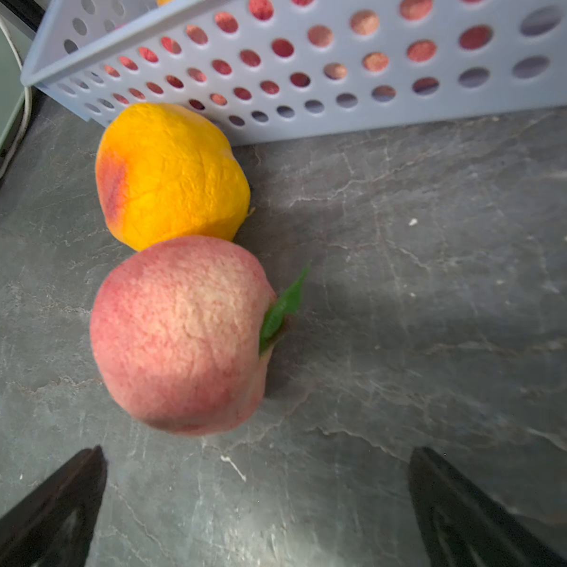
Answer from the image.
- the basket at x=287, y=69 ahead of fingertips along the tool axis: 3.3 inches
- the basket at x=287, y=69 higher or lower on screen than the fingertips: higher
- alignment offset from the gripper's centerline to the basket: 0.4 inches right, then 4.0 inches up
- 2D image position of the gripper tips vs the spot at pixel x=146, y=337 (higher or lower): lower
